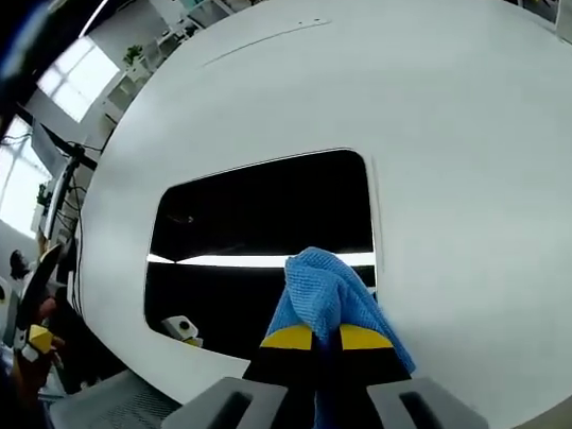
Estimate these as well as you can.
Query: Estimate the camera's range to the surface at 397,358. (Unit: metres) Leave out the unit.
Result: 0.064
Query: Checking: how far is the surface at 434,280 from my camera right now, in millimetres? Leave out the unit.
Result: 108
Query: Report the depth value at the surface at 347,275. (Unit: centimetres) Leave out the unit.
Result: 9.9
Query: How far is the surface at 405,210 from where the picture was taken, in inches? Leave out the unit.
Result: 5.1
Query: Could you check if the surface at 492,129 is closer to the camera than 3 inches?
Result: No
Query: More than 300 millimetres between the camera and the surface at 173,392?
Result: No
